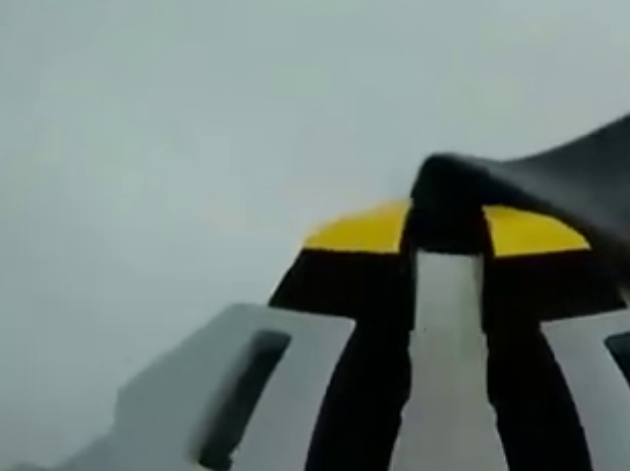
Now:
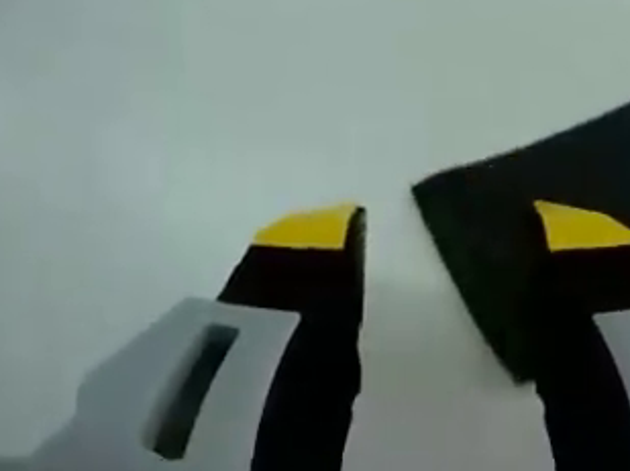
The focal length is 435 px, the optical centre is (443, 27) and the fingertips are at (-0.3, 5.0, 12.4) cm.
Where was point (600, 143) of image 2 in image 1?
[611, 155]
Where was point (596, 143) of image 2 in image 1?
[607, 155]
